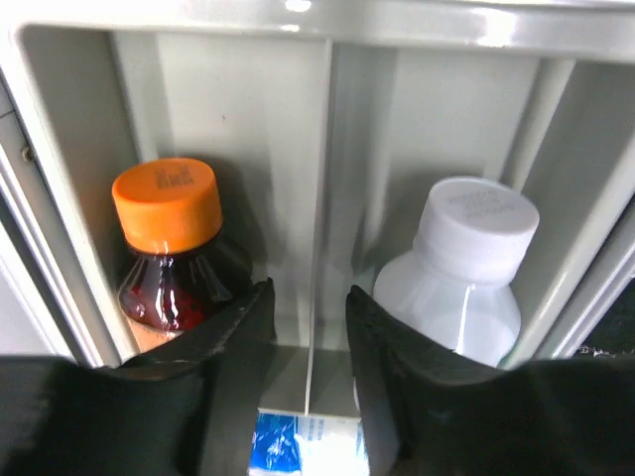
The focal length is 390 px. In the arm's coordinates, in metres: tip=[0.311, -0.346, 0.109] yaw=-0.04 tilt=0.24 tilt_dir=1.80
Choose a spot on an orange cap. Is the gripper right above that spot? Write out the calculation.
Orange cap: pixel (166, 197)
Spot straight below the gripper: (306, 285)
Offset right in the image ≈ -0.031 m
Offset up in the image ≈ 0.056 m
Image right, in the arm's axes = (cos(yaw), sin(yaw)) = (cos(-0.04), sin(-0.04)) = (0.999, -0.040)
Image up, in the arm's axes = (-sin(yaw), cos(yaw)) = (0.040, 0.999)
Move = offset right × image right + offset up × image up = -0.031 × (0.999, -0.040) + 0.056 × (0.040, 0.999) = (-0.029, 0.057) m
Target = tip + move = (0.311, -0.346) + (-0.029, 0.057) = (0.282, -0.289) m
Length of the move = √((-0.029)² + 0.057²) = 0.064 m
Lined up (within 0.02 m)? 0.064 ≥ 0.02, so no
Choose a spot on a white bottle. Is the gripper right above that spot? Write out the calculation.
White bottle: pixel (446, 288)
Spot straight below the gripper: (306, 285)
Offset right in the image ≈ 0.040 m
Offset up in the image ≈ 0.036 m
Image right, in the arm's axes = (cos(yaw), sin(yaw)) = (cos(-0.04), sin(-0.04)) = (0.999, -0.040)
Image up, in the arm's axes = (-sin(yaw), cos(yaw)) = (0.040, 0.999)
Move = offset right × image right + offset up × image up = 0.040 × (0.999, -0.040) + 0.036 × (0.040, 0.999) = (0.041, 0.034) m
Target = tip + move = (0.311, -0.346) + (0.041, 0.034) = (0.352, -0.312) m
Length of the move = √(0.041² + 0.034²) = 0.053 m
Lined up (within 0.02 m)? 0.053 ≥ 0.02, so no
